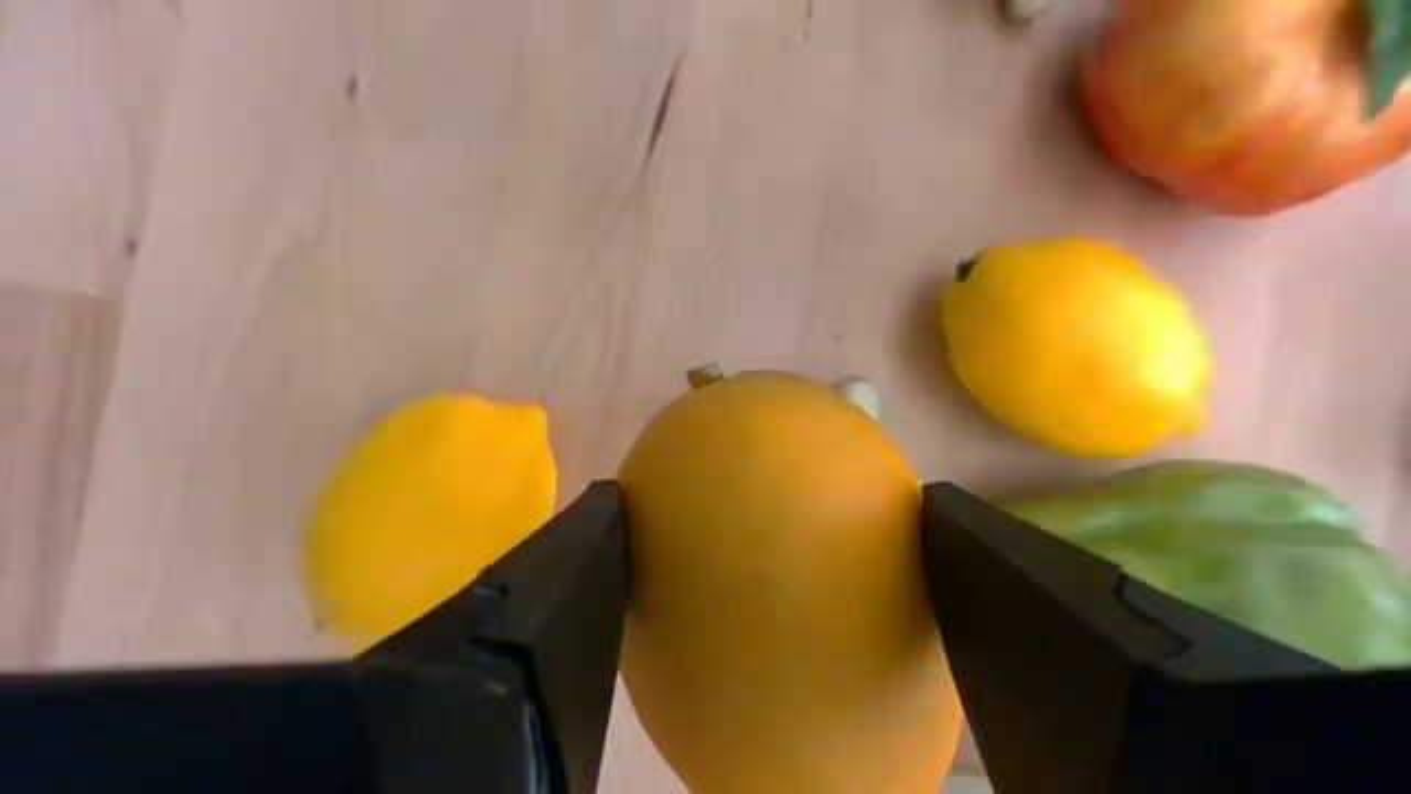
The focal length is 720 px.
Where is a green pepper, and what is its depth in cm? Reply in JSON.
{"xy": [1222, 530], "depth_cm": 16.5}
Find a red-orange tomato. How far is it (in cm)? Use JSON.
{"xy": [1222, 78], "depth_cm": 16.3}
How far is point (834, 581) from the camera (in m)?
0.093
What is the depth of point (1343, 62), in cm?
15.6
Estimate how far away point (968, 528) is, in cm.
8.7
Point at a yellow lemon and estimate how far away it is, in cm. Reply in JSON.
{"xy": [437, 492], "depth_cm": 15.8}
